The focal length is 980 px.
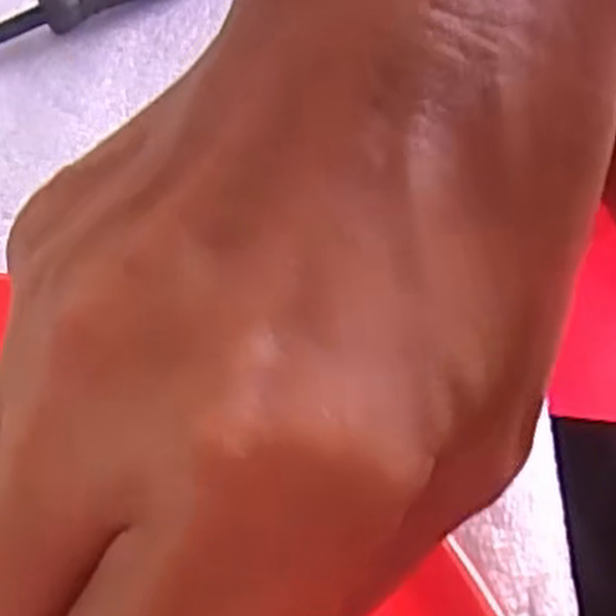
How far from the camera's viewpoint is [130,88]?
31.7 cm

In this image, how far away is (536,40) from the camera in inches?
4.96

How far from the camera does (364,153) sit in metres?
0.118

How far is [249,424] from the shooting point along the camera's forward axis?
102mm

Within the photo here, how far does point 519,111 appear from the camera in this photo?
0.410 ft

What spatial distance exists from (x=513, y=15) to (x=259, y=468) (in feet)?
0.215

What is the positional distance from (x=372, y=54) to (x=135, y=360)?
0.156 ft

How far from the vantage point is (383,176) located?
4.61 inches

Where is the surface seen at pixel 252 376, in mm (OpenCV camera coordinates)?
(-6, 7, 106)

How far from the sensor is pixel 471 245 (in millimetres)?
118

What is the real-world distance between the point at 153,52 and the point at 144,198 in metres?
0.223

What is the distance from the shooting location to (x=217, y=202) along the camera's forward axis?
4.71 inches

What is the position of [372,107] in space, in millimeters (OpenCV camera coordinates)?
(8, -24, 120)

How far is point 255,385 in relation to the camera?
10.5 cm

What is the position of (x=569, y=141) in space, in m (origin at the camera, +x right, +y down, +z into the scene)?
(0.032, -0.021, 0.128)
